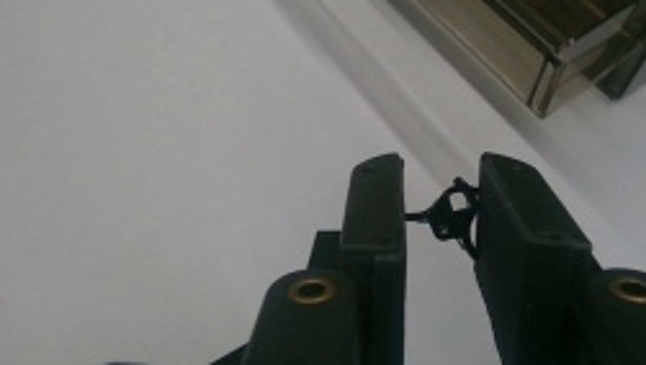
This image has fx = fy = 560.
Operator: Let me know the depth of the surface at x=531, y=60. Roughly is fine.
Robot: It's 175 mm away.
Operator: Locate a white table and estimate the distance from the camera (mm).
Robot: x=91, y=114, 238 mm
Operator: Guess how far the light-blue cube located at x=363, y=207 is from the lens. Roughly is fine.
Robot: I don't see any light-blue cube in this image.
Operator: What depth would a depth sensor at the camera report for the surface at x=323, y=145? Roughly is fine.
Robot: Roughly 227 mm.
